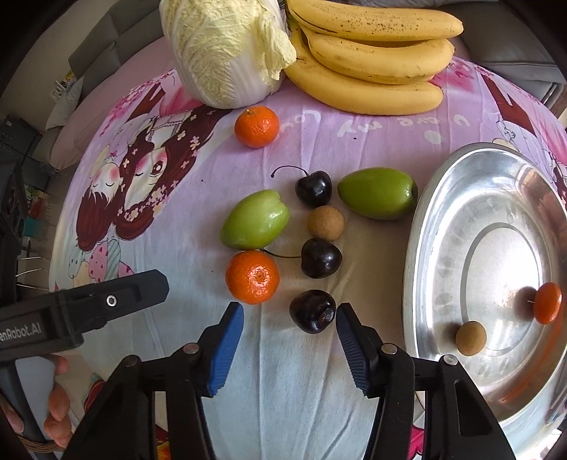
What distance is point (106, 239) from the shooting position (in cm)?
22.7

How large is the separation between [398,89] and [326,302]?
7.93 inches

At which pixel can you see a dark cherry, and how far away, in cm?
[313,311], 13.1 cm

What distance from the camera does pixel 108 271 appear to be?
0.698 ft

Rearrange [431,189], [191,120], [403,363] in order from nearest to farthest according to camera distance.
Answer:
[403,363] → [431,189] → [191,120]

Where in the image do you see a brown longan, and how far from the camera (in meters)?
(325, 223), 0.144 meters

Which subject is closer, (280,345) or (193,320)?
(280,345)

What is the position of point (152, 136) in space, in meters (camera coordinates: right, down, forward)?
(-0.193, -0.162, 0.235)

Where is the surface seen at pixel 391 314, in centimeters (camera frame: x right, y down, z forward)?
(7.3, 4.5, 13.6)

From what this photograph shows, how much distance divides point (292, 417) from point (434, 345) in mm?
121

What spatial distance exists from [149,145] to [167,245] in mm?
168

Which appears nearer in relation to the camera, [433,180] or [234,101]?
[433,180]

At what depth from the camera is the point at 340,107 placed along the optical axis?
17.0 cm

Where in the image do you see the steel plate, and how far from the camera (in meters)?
[436, 219], 0.128 meters

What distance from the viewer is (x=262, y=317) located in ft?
0.516

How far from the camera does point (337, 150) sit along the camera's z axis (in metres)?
0.169

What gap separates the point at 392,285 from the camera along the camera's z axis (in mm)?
140

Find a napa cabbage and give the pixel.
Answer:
[227, 53]

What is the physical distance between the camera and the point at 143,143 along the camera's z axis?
9.37 inches

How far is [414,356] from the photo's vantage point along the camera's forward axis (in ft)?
0.328

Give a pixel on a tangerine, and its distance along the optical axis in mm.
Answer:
[252, 277], 140 mm

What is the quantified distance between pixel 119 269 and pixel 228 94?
233mm
